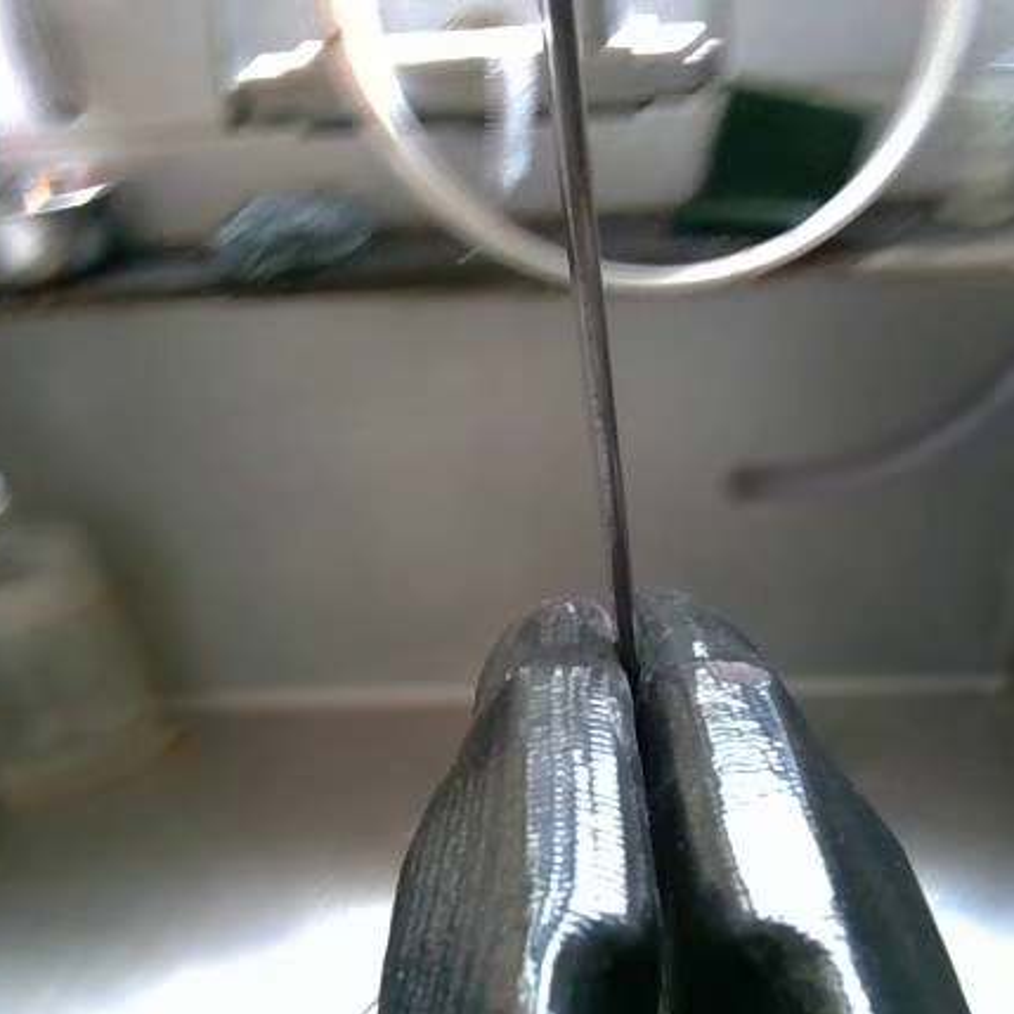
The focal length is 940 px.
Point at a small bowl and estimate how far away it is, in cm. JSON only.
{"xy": [13, 247], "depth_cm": 38.9}
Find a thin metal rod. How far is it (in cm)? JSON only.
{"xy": [566, 48], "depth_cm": 7.9}
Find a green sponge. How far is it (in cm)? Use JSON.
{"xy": [785, 147], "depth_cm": 39.0}
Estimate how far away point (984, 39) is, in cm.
37.1
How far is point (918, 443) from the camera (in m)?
0.409
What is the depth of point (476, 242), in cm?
35.8
